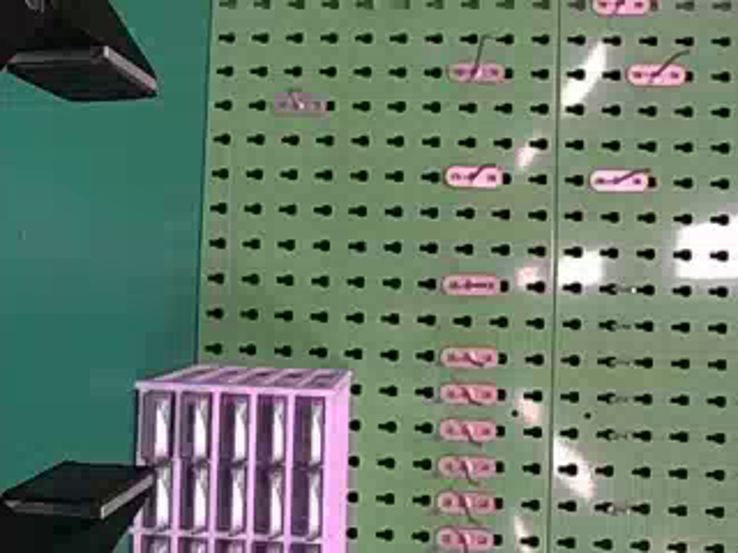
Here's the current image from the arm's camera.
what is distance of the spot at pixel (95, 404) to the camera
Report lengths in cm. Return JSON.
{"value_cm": 49.9}
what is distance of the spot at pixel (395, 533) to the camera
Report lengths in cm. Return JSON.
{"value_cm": 68.2}
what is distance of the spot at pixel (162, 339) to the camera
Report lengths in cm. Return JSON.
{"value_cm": 62.3}
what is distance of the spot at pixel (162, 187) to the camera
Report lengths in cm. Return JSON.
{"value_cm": 61.4}
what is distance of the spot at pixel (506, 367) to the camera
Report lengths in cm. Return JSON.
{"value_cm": 67.6}
